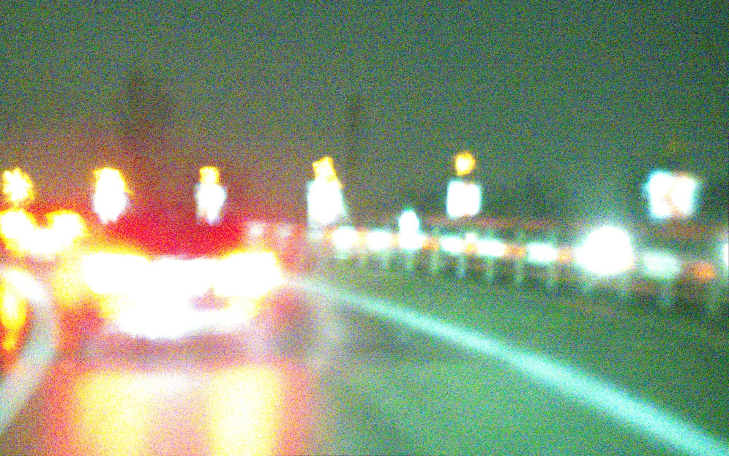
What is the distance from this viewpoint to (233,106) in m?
39.6

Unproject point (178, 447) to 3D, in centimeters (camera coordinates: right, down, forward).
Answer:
(-109, 132, 773)

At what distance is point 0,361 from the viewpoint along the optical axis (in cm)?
1170

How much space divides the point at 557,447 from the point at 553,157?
17.4 meters

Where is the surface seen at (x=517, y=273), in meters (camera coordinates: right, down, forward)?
(2.99, 0.96, 25.00)

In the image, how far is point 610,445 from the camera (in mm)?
7920

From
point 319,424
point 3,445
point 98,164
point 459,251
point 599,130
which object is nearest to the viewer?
point 3,445

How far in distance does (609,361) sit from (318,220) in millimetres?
21004

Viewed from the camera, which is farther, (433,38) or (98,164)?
(98,164)

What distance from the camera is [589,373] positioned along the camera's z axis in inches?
434

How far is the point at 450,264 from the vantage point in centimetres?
2509

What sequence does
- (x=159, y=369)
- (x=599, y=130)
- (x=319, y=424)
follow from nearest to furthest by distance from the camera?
(x=319, y=424) < (x=159, y=369) < (x=599, y=130)

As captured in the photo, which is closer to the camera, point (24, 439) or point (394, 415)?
point (24, 439)

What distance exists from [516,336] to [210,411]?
18.1 ft

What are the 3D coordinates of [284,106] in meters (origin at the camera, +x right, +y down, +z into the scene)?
(-1.93, -2.89, 32.53)

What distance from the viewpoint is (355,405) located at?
30.2 ft

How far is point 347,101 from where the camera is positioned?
106 ft

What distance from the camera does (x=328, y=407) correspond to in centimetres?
922

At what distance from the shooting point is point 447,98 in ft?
82.2

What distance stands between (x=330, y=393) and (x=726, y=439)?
3.08m

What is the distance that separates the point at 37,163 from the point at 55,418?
45488 millimetres

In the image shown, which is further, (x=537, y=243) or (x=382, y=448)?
(x=537, y=243)

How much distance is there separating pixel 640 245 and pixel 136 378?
878cm
